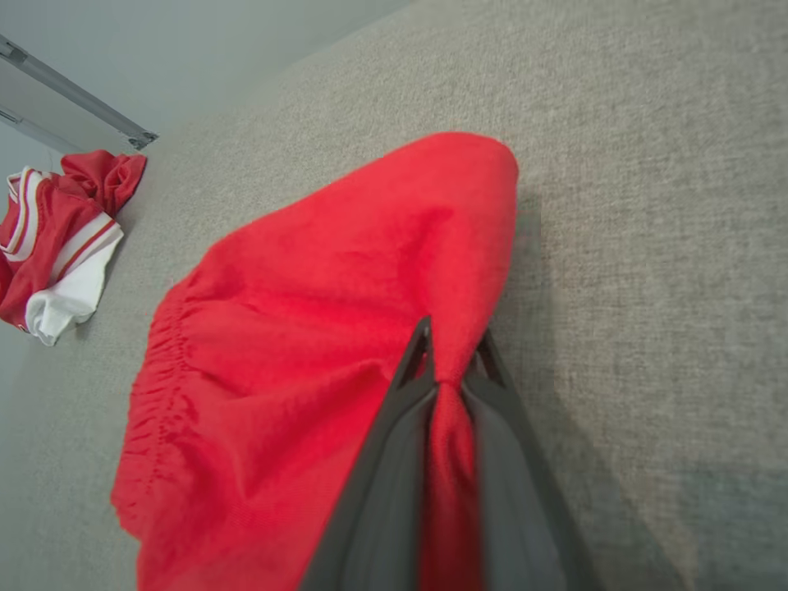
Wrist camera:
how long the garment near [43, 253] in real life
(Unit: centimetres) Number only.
16.3

